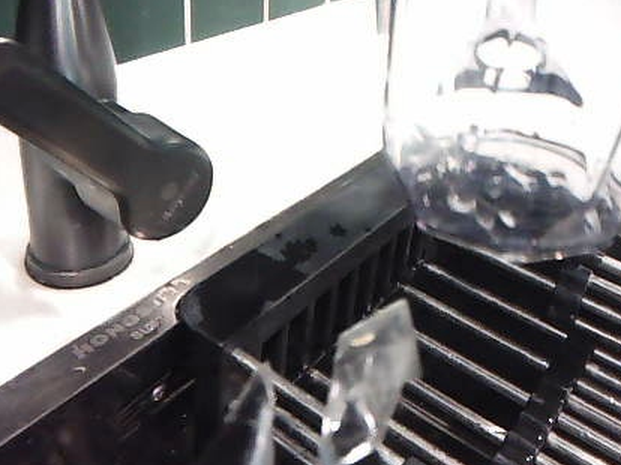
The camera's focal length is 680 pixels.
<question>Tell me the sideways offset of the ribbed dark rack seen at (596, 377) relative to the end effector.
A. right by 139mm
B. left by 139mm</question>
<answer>A</answer>
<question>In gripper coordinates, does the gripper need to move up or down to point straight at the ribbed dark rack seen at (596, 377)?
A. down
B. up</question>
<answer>A</answer>
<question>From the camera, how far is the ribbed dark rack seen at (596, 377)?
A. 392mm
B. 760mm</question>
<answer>A</answer>
